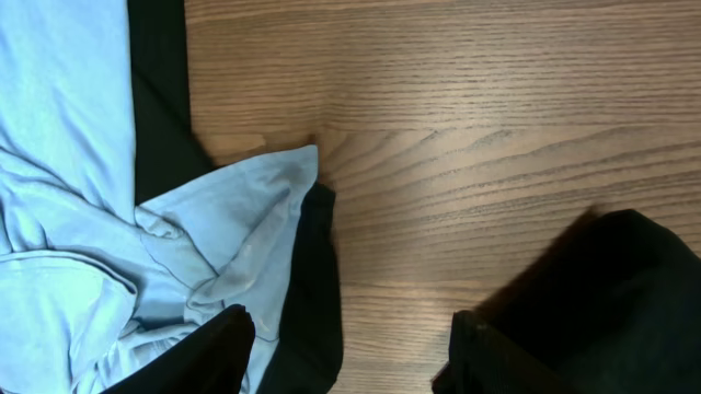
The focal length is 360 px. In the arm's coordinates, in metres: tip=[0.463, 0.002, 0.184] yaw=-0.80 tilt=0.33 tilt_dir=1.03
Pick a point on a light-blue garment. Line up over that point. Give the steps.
Light-blue garment: pixel (123, 273)
Where the gripper would land: (371, 208)
Error right in the image: about -0.201 m
Error up in the image: about -0.057 m
Image right, in the arm's axes = (cos(yaw), sin(yaw)) = (cos(-0.80), sin(-0.80)) = (0.697, -0.717)
Image up, in the arm's axes = (-sin(yaw), cos(yaw)) = (0.717, 0.697)
Move = error right * image right + error up * image up = -0.201 * (0.697, -0.717) + (-0.057) * (0.717, 0.697) = (-0.181, 0.104) m
Goal = tip + move = (0.463, 0.002) + (-0.181, 0.104) = (0.282, 0.106) m
Distance to move = sqrt((-0.181)^2 + 0.104^2) = 0.209 m
Lined up already (within 0.02 m)? 0.209 >= 0.02, so no
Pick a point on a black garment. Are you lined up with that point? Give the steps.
Black garment: pixel (602, 317)
Where the gripper would land: (371, 208)
Error right in the image: about 0.171 m
Error up in the image: about -0.073 m
Image right, in the arm's axes = (cos(yaw), sin(yaw)) = (cos(-0.80), sin(-0.80)) = (0.697, -0.717)
Image up, in the arm's axes = (-sin(yaw), cos(yaw)) = (0.717, 0.697)
Move = error right * image right + error up * image up = 0.171 * (0.697, -0.717) + (-0.073) * (0.717, 0.697) = (0.067, -0.173) m
Goal = tip + move = (0.463, 0.002) + (0.067, -0.173) = (0.530, -0.171) m
Distance to move = sqrt(0.067^2 + (-0.173)^2) = 0.186 m
Lined up (within 0.02 m)? 0.186 >= 0.02, so no
